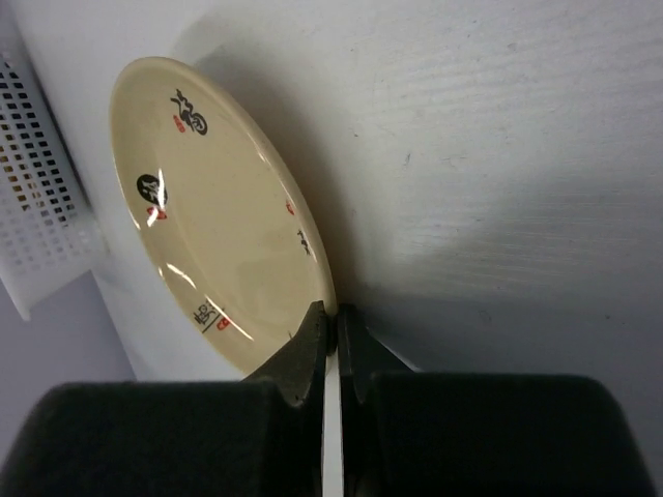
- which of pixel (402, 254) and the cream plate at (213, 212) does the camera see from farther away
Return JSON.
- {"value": "cream plate at (213, 212)"}
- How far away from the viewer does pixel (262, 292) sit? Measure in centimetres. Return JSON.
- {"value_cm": 18.3}
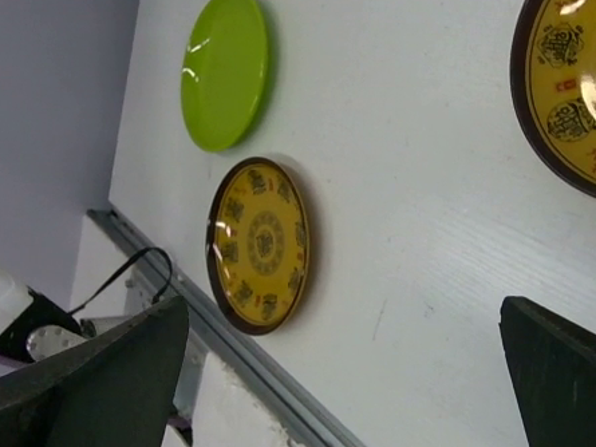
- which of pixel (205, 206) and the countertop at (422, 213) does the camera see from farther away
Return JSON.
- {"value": "pixel (205, 206)"}
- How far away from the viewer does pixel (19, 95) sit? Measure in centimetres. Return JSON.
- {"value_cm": 69.9}
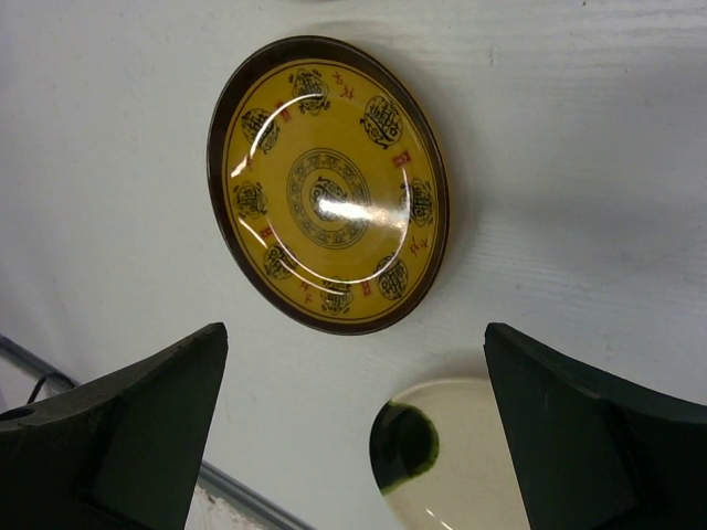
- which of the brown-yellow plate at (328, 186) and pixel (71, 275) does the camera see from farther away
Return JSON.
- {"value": "pixel (71, 275)"}
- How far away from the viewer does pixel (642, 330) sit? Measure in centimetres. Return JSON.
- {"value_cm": 17.4}
